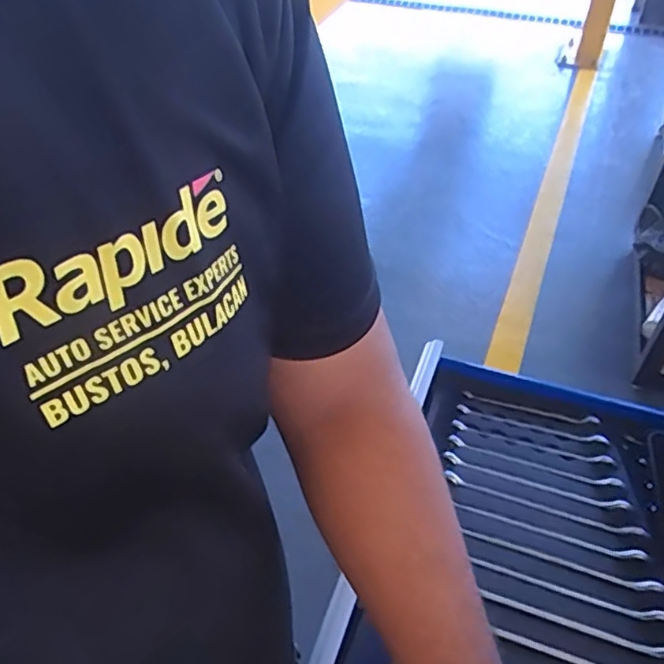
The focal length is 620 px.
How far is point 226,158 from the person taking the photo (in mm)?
217

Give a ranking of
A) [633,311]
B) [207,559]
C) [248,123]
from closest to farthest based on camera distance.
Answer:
1. [248,123]
2. [207,559]
3. [633,311]

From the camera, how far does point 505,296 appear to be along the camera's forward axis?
2.172 metres

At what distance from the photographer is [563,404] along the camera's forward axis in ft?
2.327

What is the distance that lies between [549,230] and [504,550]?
78.07 inches

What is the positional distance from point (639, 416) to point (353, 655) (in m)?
0.412

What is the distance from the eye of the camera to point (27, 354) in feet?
0.596

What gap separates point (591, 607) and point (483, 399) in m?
0.241

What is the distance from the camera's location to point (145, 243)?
0.199 m

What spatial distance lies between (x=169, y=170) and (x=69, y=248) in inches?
1.63

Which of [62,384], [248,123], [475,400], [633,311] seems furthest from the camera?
[633,311]

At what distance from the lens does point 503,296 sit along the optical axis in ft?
7.136

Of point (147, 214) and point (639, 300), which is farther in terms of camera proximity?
point (639, 300)

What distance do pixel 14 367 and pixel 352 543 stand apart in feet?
0.837

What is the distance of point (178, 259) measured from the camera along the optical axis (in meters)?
0.207

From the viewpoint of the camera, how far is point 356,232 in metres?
0.336

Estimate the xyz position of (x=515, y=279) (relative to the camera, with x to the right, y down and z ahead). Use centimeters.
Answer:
(66.1, -18.9, 221.7)

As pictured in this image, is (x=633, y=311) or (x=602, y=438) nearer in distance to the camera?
(x=602, y=438)

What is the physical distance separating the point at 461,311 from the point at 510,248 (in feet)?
1.124

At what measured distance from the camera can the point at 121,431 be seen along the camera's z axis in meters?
0.208

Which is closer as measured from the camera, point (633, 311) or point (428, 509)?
point (428, 509)

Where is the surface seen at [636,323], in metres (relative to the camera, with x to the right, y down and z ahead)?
(0.945, -0.026, 1.913)

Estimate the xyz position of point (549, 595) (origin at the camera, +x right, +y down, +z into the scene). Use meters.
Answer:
(0.196, 0.238, 0.554)
